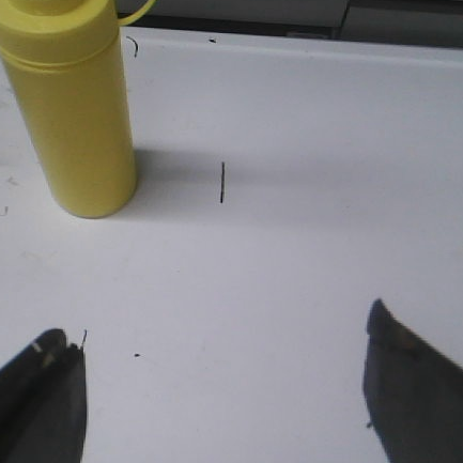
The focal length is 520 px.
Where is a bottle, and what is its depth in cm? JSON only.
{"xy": [53, 22], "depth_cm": 24.0}
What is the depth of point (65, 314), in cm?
34.1
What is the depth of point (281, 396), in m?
0.32
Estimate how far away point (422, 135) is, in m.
0.44
